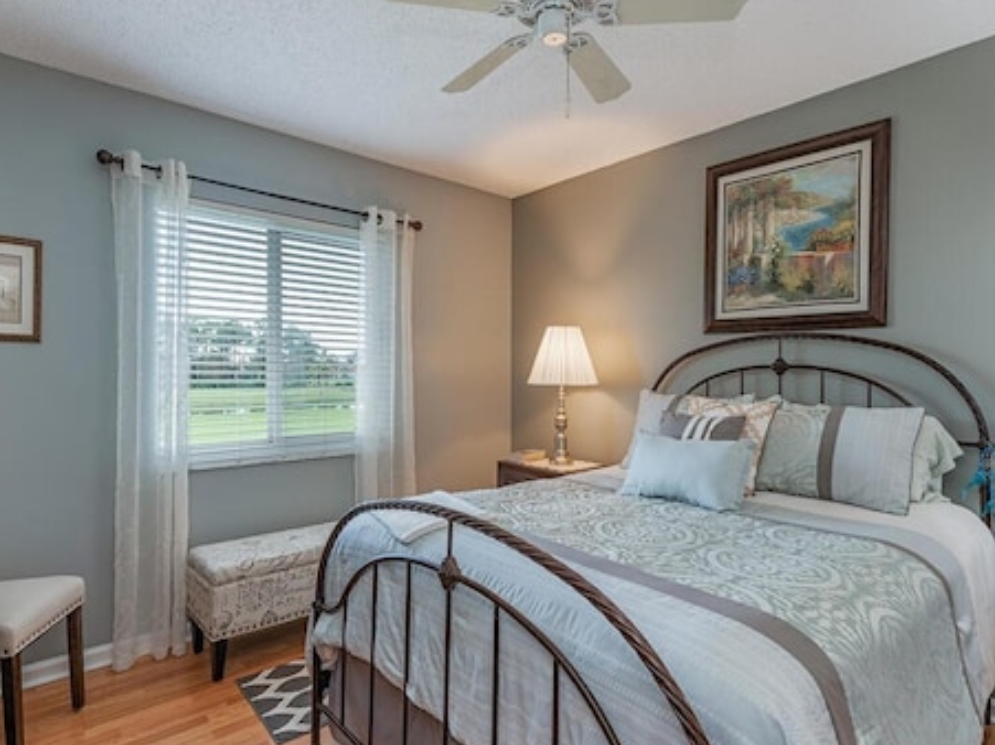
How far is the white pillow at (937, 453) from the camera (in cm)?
232.0
